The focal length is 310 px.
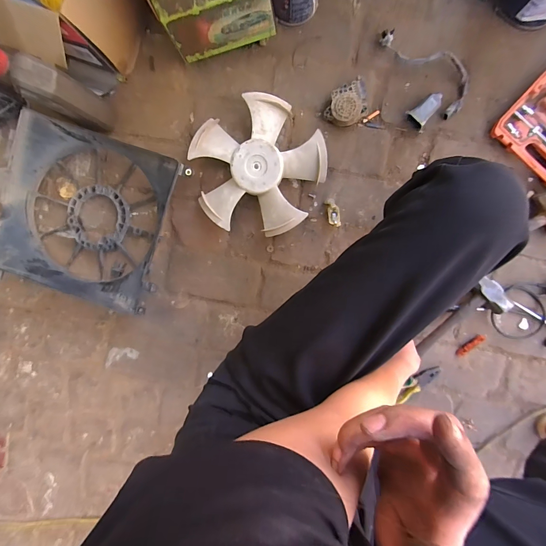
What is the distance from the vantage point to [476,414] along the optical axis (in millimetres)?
751

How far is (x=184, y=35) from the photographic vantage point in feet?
2.03

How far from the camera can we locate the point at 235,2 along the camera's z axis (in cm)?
56.6

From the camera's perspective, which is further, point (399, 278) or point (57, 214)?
point (57, 214)

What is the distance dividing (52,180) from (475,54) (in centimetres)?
104.1

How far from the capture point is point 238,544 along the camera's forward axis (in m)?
0.12

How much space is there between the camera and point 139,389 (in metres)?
0.83

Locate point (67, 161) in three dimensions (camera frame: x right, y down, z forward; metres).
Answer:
(-0.514, -0.280, 0.765)

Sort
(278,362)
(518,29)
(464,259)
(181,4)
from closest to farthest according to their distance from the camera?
(464,259)
(278,362)
(181,4)
(518,29)

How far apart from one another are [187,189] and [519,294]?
2.726 ft

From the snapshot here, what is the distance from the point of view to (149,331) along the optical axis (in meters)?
0.80

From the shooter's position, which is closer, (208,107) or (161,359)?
(208,107)

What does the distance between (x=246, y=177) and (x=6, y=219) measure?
1.871 feet

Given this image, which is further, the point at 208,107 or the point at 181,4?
the point at 208,107

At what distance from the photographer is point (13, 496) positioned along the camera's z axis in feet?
2.90

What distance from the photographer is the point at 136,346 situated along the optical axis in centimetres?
81.1

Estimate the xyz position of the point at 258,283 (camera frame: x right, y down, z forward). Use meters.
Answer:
(-0.037, 0.026, 0.766)

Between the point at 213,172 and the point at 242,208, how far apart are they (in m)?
0.11

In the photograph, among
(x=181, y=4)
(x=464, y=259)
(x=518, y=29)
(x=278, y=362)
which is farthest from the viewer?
(x=518, y=29)

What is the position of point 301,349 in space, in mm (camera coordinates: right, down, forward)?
(35, 92, 367)

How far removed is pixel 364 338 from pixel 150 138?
69.2 centimetres

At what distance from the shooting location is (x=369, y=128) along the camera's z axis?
0.71m

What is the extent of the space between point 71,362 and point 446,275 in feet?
3.00
